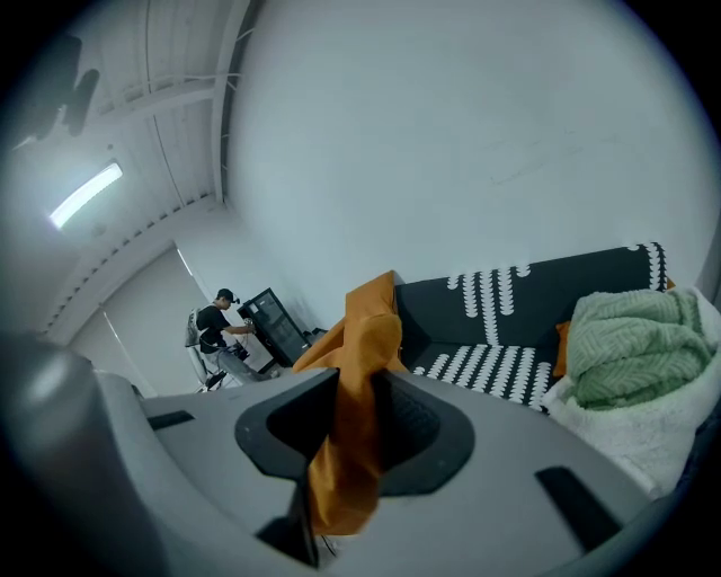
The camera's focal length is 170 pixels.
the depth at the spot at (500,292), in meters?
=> Roughly 0.485 meters.
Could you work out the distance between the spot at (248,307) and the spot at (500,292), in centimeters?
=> Roughly 217.7 centimeters.
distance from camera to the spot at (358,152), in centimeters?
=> Roughly 60.8 centimeters.
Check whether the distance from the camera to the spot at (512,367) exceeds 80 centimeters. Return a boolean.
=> False
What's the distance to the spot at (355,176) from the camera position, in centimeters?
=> Roughly 69.2 centimeters.
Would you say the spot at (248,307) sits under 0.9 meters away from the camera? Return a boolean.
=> False
